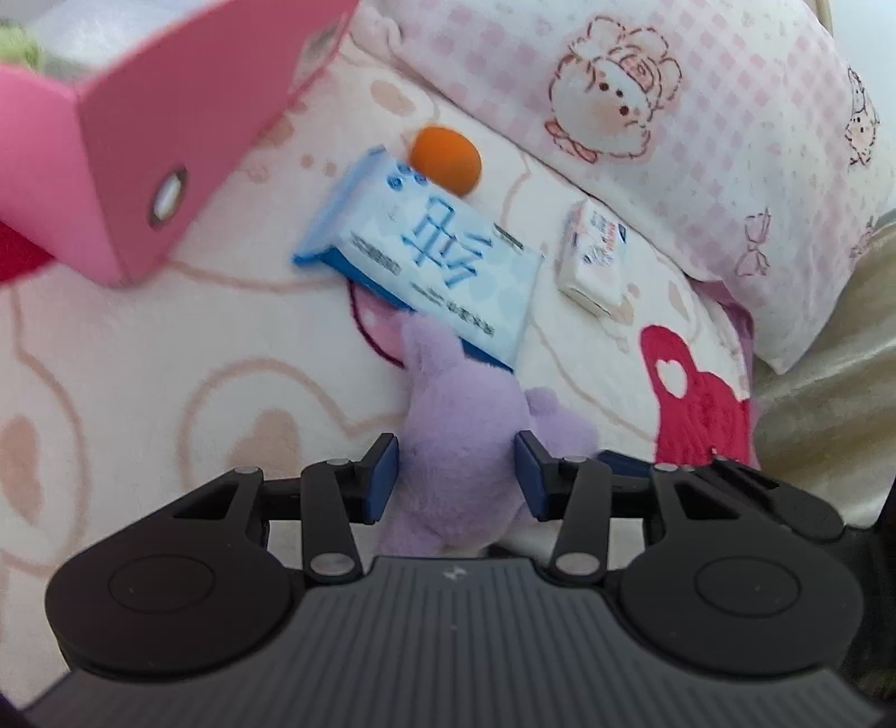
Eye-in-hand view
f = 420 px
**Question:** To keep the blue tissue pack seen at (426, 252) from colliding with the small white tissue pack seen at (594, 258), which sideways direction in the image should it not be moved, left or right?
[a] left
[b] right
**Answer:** [b] right

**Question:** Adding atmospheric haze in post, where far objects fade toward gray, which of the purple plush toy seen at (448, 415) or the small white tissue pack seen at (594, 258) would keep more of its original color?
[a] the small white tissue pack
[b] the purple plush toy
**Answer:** [b] the purple plush toy

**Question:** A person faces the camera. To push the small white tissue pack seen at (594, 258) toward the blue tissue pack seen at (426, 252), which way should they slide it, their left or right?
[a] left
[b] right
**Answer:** [b] right

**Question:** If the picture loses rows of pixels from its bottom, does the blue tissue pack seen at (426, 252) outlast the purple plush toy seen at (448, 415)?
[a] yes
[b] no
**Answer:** [a] yes

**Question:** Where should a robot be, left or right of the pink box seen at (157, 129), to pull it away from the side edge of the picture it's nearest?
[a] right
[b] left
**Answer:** [a] right

